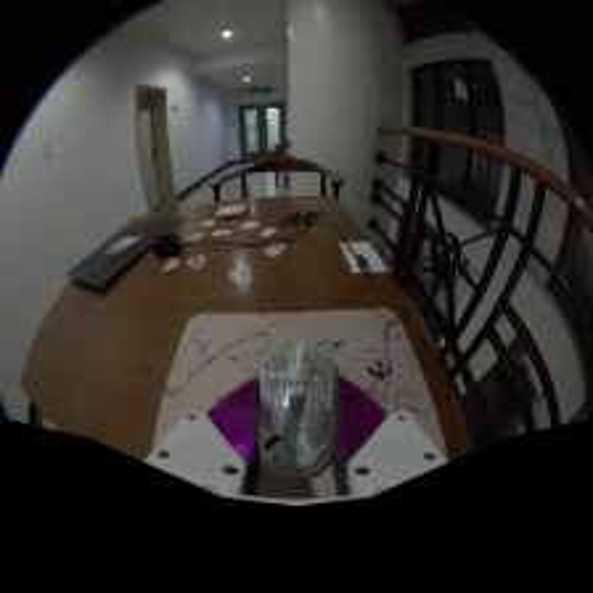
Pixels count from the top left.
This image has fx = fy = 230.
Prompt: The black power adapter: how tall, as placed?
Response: ~2.8cm

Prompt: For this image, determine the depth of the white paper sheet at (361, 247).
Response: ~41.6cm

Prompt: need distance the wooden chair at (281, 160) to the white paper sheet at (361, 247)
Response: ~104.6cm

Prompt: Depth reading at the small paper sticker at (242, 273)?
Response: ~35.0cm

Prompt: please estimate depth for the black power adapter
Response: ~39.2cm

